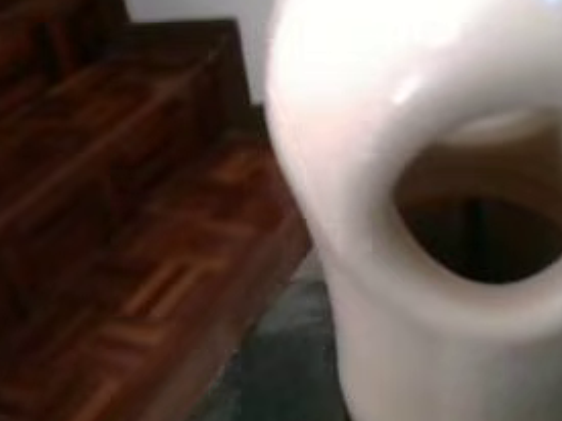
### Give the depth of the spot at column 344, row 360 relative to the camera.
65 mm

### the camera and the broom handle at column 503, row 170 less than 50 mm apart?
No

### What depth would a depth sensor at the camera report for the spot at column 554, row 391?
61 mm

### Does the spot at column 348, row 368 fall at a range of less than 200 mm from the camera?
Yes

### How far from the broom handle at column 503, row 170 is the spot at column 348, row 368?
19 mm

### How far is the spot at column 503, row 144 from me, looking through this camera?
63 mm

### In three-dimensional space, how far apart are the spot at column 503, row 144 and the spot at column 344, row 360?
21 mm

